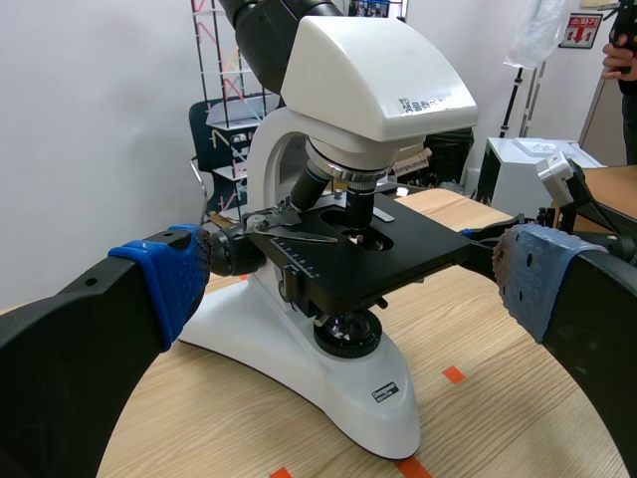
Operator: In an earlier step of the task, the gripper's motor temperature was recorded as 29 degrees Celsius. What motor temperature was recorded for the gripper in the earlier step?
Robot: 29 degrees Celsius
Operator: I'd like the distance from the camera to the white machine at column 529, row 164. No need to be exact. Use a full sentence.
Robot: The depth of the white machine at column 529, row 164 is 176 cm.
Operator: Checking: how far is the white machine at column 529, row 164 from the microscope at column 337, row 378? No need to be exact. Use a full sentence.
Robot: Going straight from the white machine at column 529, row 164 to the microscope at column 337, row 378 covers 176 cm.
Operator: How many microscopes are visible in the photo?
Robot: One microscope
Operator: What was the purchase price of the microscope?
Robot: The purchase price of the microscope cannot be determined from the photo.
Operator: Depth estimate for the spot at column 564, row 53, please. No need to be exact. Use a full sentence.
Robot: The spot at column 564, row 53 has a depth from the camera of 252 cm.
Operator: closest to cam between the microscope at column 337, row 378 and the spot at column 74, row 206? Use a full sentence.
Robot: When the microscope at column 337, row 378 and the spot at column 74, row 206 are compared by distance to the camera, the closer is the microscope at column 337, row 378.
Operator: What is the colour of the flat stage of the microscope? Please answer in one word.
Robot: Black
